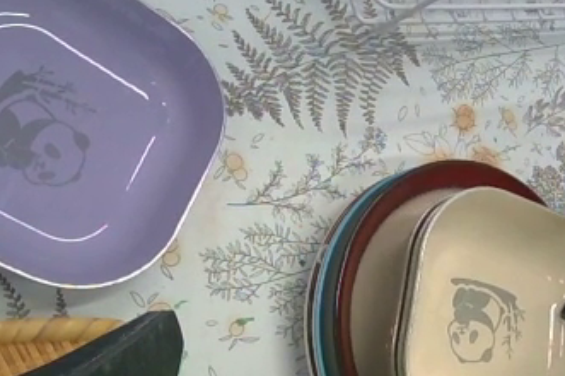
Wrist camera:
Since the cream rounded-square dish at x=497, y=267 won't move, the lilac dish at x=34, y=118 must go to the right in the image to meet it.
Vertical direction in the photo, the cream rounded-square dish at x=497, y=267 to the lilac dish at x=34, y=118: up.
